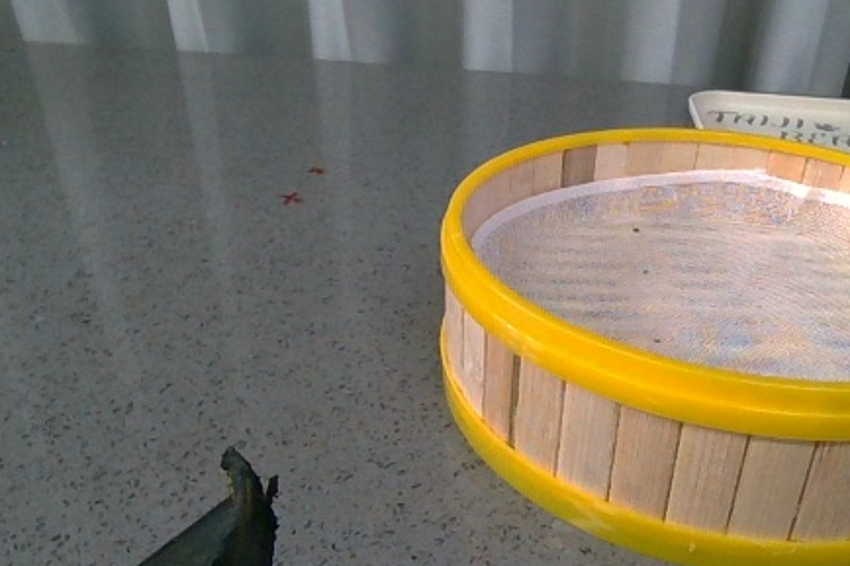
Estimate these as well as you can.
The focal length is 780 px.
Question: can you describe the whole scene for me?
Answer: a round container with wooden slat sides, yellow bands and a mesh inside sits on a shiny speckled gray counter. behind it is part of a pale tray with lettering, and there are two small red marks on the counter to the left. pale curtain-like folds run along the back, and a dark, ragged-tipped object pokes in at the bottom.

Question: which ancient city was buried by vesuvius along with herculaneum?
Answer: pompeii

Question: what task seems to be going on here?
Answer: unclear, maybe reaching for the round container

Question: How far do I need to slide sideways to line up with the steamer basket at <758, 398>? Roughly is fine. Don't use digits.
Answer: right: fifty-two millimetres

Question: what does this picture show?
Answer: a round wooden sieve-like container with yellow rims sits on a speckled gray surface, with a dark gripper-like tip poking in at the bottom.

